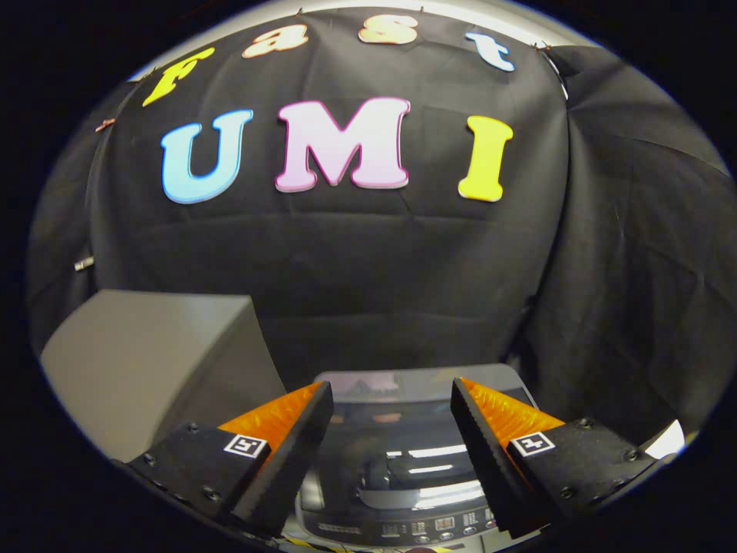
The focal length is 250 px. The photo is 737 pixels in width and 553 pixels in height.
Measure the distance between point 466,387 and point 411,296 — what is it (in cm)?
68.8

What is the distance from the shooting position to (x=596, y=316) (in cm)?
55.7

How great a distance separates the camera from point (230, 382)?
0.730 feet

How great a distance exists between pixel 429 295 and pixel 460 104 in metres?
0.75

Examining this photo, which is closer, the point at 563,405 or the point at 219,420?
the point at 219,420

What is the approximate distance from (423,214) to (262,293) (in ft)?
1.90

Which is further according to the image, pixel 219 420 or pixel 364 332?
pixel 364 332

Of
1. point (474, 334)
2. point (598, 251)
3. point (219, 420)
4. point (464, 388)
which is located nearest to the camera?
point (464, 388)

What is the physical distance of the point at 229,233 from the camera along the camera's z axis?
0.68 m

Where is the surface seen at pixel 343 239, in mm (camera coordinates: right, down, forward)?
(-74, -125, 727)

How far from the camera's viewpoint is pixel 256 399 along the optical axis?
0.27 metres

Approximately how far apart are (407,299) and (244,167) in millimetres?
702

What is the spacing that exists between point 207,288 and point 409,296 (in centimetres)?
69.3

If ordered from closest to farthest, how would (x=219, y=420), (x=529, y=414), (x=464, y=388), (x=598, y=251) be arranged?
(x=529, y=414) < (x=464, y=388) < (x=219, y=420) < (x=598, y=251)

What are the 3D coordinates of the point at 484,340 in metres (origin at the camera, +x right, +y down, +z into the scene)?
(0.471, 0.299, 0.918)

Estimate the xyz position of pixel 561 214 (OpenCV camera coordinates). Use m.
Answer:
(0.714, -0.280, 0.713)

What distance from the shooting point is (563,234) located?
0.71 m

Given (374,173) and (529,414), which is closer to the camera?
(529,414)

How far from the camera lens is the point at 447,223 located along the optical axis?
736mm

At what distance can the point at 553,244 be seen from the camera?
2.468ft

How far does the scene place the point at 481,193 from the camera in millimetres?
706

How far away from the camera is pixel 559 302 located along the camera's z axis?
71.6 centimetres

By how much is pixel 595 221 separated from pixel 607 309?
34.1 cm
